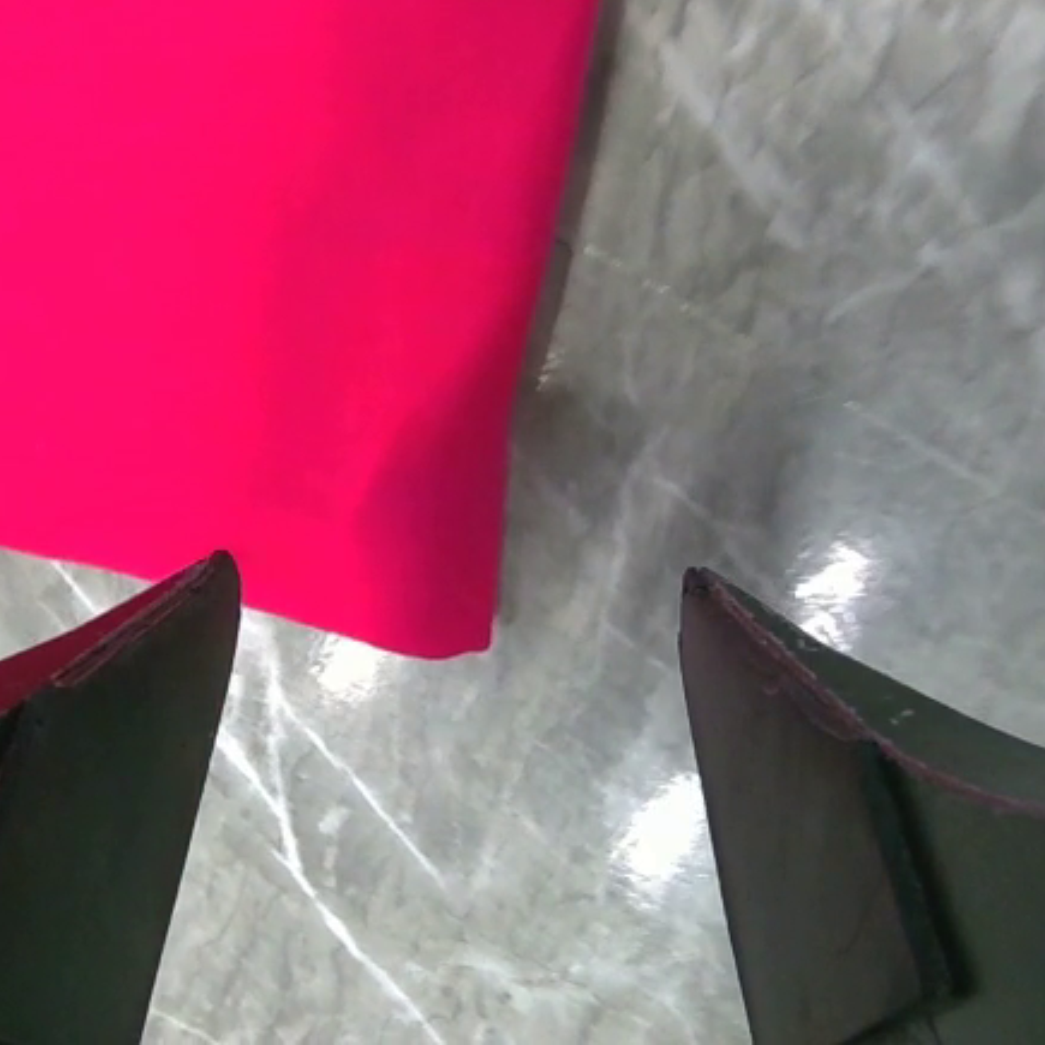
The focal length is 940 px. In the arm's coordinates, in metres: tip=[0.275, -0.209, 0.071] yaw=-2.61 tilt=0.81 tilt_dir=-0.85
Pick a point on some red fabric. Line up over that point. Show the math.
Red fabric: pixel (142, 205)
Spot straight below the gripper: (521, 531)
Gap right in the picture ≈ -0.081 m
Gap up in the picture ≈ 0.070 m
Picture right, in the arm's axes = (cos(yaw), sin(yaw)) = (cos(-2.61), sin(-2.61)) = (-0.862, -0.507)
Picture up, in the arm's axes = (-sin(yaw), cos(yaw)) = (0.507, -0.862)
Move = gap right × picture right + gap up × picture up = -0.081 × (-0.862, -0.507) + 0.070 × (0.507, -0.862) = (0.105, -0.019) m
New position = tip + move = (0.275, -0.209) + (0.105, -0.019) = (0.380, -0.228) m
Distance to move = √(0.105² + (-0.019)²) = 0.107 m
Lined up before moving (within 0.02 m)? 0.107 ≥ 0.02, so no
